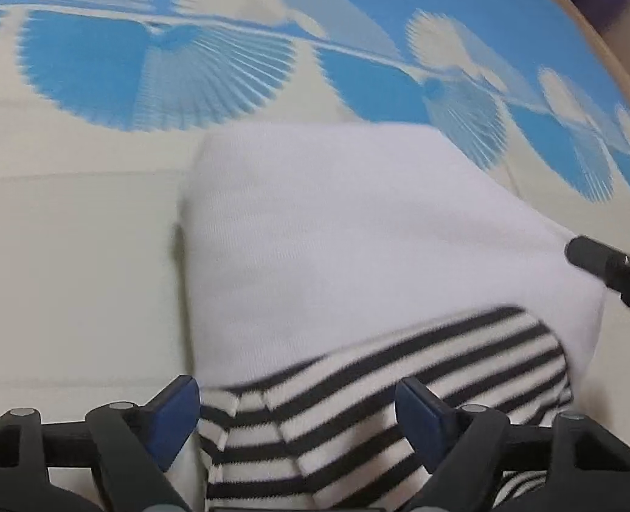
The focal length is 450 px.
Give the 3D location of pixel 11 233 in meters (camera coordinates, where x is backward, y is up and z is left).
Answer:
(-0.252, 0.017, 0.199)

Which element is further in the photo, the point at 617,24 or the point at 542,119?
the point at 617,24

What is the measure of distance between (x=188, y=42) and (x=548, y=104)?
574mm

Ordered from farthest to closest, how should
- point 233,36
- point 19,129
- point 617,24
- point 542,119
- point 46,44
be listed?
point 617,24, point 542,119, point 233,36, point 46,44, point 19,129

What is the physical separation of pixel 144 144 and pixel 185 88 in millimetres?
77

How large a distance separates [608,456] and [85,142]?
353 millimetres

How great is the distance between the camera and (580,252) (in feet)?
0.701

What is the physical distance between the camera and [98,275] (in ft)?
0.874

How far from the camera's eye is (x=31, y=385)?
21.9 centimetres

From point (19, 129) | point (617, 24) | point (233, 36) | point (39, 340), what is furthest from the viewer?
point (617, 24)

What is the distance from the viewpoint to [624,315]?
48.3cm

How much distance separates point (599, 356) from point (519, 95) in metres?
0.405

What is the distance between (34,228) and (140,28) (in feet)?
0.779

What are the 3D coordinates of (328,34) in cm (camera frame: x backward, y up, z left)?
(-48.8, 25.9, -1.6)

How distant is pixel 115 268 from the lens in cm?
27.3

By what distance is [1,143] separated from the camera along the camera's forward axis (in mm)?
273

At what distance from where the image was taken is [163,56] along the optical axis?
37.5 cm

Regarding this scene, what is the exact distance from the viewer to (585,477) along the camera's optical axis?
62mm

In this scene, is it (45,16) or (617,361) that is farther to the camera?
(617,361)

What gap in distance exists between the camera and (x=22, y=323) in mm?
232

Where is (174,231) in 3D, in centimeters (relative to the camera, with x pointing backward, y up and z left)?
(-30.2, 1.7, 9.6)

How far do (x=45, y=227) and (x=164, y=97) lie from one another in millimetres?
155

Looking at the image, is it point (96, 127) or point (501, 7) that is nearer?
point (96, 127)
